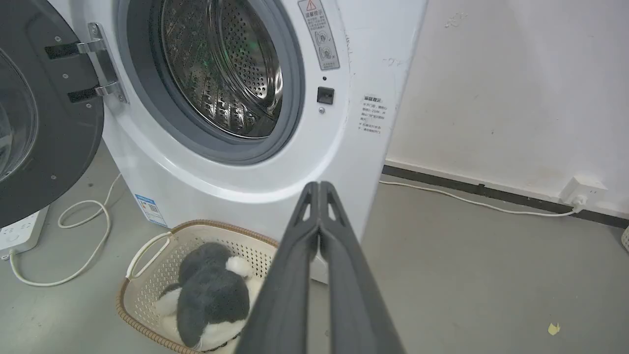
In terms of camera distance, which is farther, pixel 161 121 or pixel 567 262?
pixel 567 262

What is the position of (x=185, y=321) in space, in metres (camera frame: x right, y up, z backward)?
(-0.237, -0.270, -0.434)

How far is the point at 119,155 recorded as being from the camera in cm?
55.0

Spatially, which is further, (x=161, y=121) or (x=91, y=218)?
(x=91, y=218)

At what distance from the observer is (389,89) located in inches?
10.97

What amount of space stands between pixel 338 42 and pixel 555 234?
3.167 feet

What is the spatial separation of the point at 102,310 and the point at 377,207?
79.6 centimetres

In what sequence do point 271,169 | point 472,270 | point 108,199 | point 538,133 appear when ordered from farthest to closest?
point 108,199, point 538,133, point 472,270, point 271,169

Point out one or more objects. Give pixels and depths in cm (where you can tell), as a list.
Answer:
- washing machine (275,167): 43.5 cm
- white power strip (19,231)
- black-and-white plush laundry (211,295): 45.0 cm
- cream basket (147,285): 48.6 cm
- looped cable (108,227)
- socket (580,191): 73.9 cm

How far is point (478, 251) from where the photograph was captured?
70.0 cm

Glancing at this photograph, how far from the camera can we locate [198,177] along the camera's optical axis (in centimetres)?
52.4

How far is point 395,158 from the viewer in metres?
0.926

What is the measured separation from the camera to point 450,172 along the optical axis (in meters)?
0.874

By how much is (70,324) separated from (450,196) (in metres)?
1.149

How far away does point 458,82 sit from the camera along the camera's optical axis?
718 mm

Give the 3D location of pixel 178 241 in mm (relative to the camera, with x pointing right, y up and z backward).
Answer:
(-311, -153, -547)

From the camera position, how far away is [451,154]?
2.750ft

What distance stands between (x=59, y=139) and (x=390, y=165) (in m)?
0.923
